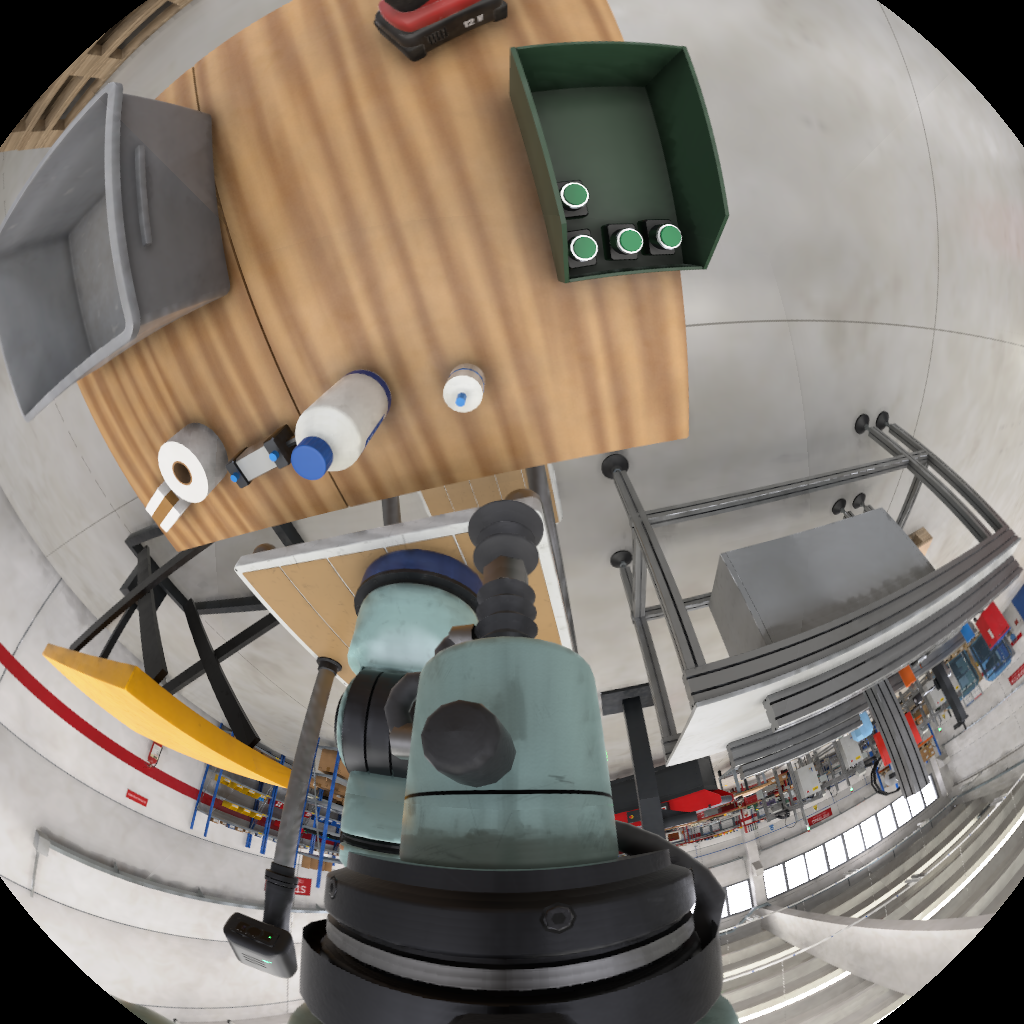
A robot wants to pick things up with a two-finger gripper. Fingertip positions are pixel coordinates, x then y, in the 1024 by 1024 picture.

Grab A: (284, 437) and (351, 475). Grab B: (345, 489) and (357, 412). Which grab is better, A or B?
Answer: A

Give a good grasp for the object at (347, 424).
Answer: [[289, 422], [347, 477]]

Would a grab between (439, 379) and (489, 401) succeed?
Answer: Yes

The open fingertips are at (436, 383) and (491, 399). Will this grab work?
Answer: Yes

